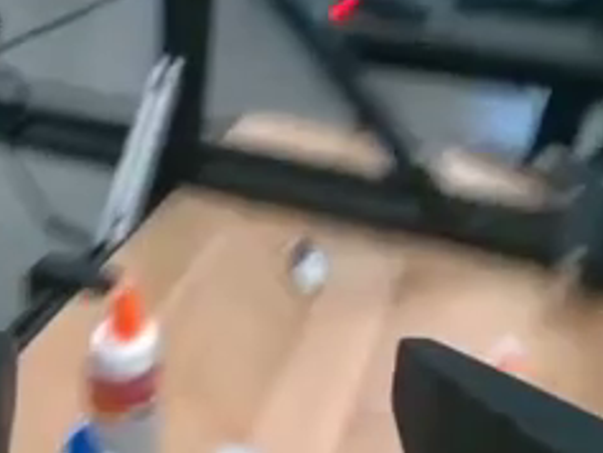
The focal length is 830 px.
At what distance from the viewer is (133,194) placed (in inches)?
24.61

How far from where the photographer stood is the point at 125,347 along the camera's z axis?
1.175 feet

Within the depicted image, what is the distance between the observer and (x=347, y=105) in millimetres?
630

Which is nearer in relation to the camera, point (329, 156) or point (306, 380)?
point (306, 380)

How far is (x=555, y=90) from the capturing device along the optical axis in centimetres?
97.5

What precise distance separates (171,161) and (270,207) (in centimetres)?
9.0

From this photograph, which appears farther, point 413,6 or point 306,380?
point 413,6

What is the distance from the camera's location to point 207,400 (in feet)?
1.55

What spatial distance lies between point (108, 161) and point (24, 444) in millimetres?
342

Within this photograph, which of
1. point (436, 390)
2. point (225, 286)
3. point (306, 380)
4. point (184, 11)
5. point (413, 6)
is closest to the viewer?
point (436, 390)

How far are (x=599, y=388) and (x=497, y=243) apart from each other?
14.8cm

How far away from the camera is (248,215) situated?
0.67 meters

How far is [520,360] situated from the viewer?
0.55m

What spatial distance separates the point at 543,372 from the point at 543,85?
1.662 ft

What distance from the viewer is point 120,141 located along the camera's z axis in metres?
0.73

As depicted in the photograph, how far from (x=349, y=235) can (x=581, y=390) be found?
0.671 feet

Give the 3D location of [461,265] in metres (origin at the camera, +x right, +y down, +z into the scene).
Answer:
(0.114, 0.029, 0.644)

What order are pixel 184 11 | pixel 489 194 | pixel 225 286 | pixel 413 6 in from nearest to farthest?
pixel 225 286
pixel 184 11
pixel 489 194
pixel 413 6

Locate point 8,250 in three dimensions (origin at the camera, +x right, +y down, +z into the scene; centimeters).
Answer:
(-73.3, 6.1, 198.6)

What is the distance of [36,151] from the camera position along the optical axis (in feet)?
2.41

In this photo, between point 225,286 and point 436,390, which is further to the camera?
point 225,286

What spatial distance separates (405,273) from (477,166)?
0.22 m

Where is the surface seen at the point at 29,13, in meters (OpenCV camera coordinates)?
(-1.215, -0.955, 3.544)
